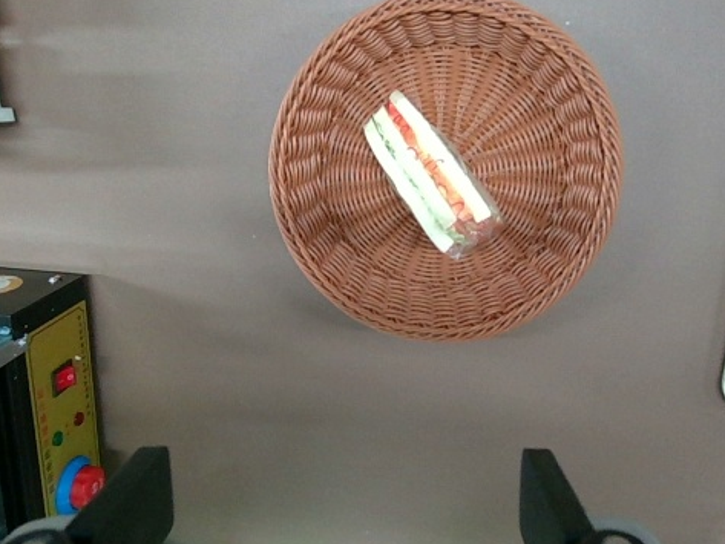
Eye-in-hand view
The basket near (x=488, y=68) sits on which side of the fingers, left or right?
right
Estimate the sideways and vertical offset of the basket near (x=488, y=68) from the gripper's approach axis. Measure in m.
right: 0.094 m; up: 0.163 m
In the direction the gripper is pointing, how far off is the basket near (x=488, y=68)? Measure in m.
0.376 m
